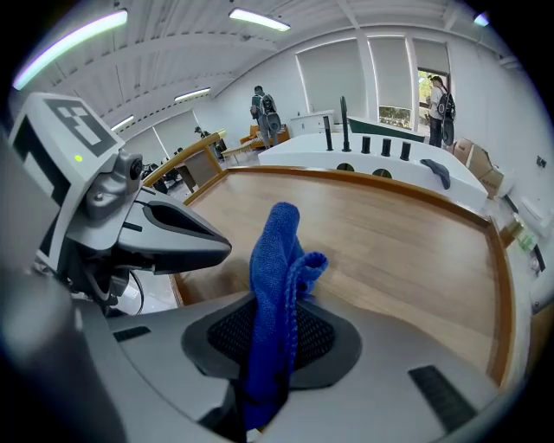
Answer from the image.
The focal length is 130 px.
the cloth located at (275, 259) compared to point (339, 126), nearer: cloth located at (275, 259)
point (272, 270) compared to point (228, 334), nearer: point (228, 334)
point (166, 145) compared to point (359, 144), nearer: point (359, 144)
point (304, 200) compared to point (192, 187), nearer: point (304, 200)
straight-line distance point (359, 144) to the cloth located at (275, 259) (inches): 35.3
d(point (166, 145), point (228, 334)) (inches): 234.2
